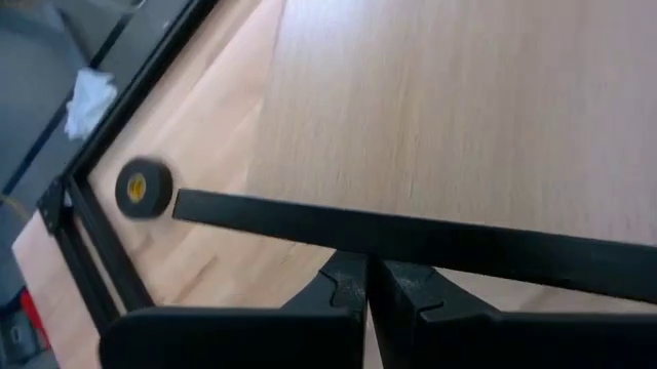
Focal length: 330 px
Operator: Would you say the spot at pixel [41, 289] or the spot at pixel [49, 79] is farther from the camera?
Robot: The spot at pixel [49, 79]
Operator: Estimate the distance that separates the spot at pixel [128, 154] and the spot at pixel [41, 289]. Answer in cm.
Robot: 24.8 centimetres
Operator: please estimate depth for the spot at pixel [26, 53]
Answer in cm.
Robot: 197.6 centimetres
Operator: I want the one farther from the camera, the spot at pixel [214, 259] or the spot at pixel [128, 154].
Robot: The spot at pixel [128, 154]
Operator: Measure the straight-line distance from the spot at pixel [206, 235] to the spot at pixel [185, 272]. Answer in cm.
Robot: 5.1 centimetres
